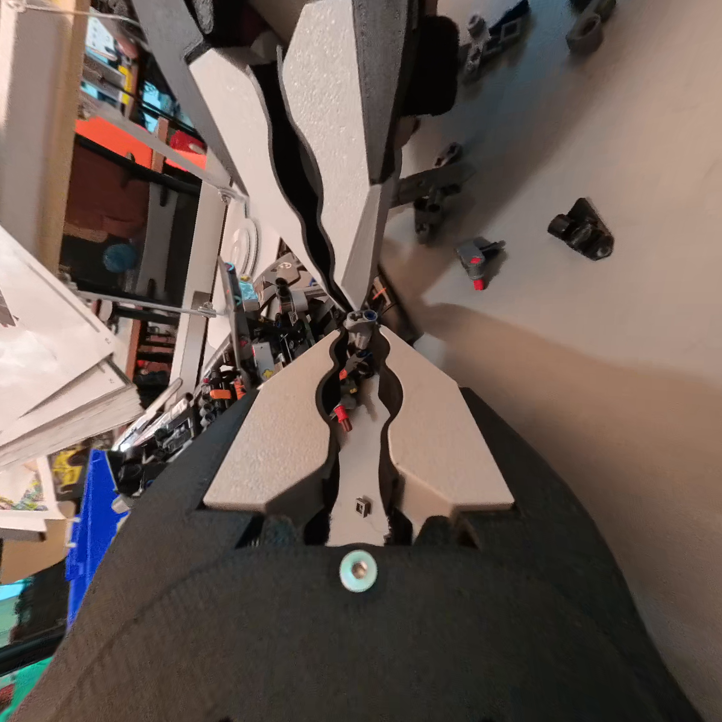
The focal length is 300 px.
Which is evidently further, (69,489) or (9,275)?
(69,489)

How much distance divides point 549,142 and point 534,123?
0.013 metres

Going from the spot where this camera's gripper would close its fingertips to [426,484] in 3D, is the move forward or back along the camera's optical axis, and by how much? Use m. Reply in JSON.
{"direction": "back", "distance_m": 0.085}

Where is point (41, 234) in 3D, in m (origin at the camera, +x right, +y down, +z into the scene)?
(-0.222, -0.088, 0.211)

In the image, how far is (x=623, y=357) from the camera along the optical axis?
0.331 feet

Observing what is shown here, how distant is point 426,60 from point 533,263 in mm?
79

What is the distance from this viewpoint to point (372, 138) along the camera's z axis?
88 mm

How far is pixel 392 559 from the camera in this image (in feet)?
0.166

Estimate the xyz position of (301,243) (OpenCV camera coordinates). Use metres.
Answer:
(-0.025, -0.049, 0.126)

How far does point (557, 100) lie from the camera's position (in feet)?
0.403

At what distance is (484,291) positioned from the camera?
0.138m

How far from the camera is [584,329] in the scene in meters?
0.109

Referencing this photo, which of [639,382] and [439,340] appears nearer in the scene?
[639,382]

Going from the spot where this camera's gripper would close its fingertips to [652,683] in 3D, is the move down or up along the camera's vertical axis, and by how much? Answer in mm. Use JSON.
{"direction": "down", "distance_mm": 60}

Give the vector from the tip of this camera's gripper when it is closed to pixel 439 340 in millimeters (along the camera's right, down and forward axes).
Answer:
(40, 5, 1)

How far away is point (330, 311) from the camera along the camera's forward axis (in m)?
0.193

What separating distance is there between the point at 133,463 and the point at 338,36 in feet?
0.608

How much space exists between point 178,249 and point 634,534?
1.397 meters

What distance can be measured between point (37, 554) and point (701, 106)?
236.4 centimetres

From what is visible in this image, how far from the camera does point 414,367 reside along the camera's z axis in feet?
0.342

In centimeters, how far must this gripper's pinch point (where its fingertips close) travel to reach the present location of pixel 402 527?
10.4

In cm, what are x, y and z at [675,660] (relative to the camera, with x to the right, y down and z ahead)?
(9.0, 8.5, 8.6)

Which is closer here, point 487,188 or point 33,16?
point 487,188

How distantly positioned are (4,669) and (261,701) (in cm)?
102.9

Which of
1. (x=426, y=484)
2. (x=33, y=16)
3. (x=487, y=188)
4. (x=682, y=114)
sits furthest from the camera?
(x=33, y=16)

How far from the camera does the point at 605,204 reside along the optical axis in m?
0.108

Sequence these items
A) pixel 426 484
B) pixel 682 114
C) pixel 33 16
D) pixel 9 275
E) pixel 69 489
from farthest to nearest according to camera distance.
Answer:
pixel 69 489
pixel 33 16
pixel 9 275
pixel 682 114
pixel 426 484
